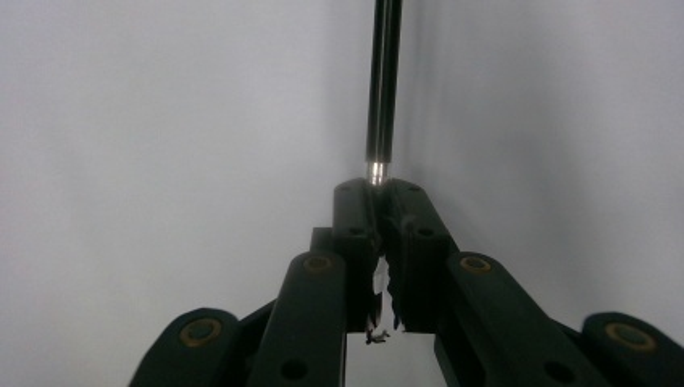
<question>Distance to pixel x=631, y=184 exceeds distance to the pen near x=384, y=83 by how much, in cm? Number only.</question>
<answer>4.4</answer>
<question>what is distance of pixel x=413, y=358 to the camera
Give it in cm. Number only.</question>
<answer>13.5</answer>
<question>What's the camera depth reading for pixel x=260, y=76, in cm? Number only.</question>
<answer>12.9</answer>
